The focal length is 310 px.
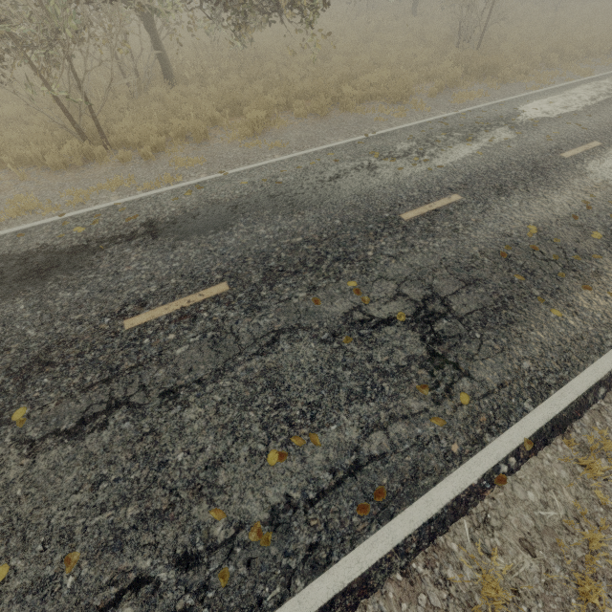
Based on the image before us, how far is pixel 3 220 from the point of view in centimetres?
623

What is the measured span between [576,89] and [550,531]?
1439 cm

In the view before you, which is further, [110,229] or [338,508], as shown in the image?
[110,229]

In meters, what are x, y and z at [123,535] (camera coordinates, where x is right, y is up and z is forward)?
(-1.65, -2.09, 2.78)

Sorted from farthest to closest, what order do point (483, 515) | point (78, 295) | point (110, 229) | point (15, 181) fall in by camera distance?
point (15, 181), point (110, 229), point (78, 295), point (483, 515)

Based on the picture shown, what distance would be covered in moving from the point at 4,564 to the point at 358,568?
3.05 meters

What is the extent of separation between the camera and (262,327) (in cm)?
419

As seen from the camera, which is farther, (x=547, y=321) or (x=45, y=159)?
(x=45, y=159)

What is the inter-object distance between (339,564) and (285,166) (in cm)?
730

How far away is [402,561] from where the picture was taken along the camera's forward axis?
276cm

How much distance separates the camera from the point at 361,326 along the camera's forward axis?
4203 mm

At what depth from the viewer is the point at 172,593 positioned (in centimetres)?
255

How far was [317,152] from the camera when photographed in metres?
7.82

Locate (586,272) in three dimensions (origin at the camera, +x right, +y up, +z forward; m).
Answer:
(4.49, 0.54, 4.90)

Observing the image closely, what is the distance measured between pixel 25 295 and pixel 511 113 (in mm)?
12801

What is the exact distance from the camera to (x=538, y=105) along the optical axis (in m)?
9.70

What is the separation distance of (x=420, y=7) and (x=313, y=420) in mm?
29835

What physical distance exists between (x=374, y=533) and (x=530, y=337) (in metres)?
3.21

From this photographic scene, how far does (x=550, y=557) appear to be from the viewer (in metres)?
2.83

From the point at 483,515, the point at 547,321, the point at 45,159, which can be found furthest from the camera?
the point at 45,159

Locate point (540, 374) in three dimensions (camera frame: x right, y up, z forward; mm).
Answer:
(2926, -852, 3814)

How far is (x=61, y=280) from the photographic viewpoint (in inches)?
189

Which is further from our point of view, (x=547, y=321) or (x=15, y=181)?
(x=15, y=181)
